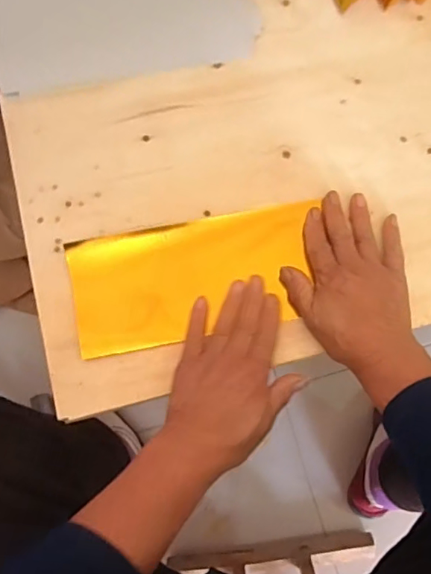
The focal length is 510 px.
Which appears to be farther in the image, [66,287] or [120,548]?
[66,287]

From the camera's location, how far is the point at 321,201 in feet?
1.599

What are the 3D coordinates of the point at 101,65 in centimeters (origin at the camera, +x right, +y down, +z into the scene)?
(-11.2, -22.1, 56.0)

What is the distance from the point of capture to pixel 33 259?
0.491 meters

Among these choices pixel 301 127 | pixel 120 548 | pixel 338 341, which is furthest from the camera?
pixel 301 127

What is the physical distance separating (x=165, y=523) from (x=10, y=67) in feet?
1.528

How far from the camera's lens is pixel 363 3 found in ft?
1.860

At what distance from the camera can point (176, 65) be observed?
0.556 metres

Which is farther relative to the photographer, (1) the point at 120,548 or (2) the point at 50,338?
(2) the point at 50,338

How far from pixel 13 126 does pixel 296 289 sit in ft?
1.076

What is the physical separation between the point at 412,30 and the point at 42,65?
15.07 inches

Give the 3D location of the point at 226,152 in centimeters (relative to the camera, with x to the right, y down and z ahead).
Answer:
(1.3, -12.7, 51.5)

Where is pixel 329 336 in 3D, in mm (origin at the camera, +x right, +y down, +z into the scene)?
(95, 42, 413)

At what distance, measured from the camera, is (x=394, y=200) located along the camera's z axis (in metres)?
0.486

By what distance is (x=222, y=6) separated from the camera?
0.574 meters

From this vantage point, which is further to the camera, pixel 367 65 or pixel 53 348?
pixel 367 65

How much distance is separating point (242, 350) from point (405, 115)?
0.296m

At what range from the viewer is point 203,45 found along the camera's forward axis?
22.07 inches

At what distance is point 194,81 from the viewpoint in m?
0.546

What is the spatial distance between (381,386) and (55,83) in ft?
1.434

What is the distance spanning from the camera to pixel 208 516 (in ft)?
2.528

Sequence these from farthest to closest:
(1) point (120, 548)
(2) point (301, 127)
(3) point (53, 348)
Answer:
(2) point (301, 127)
(3) point (53, 348)
(1) point (120, 548)

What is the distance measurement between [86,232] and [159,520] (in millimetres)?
272
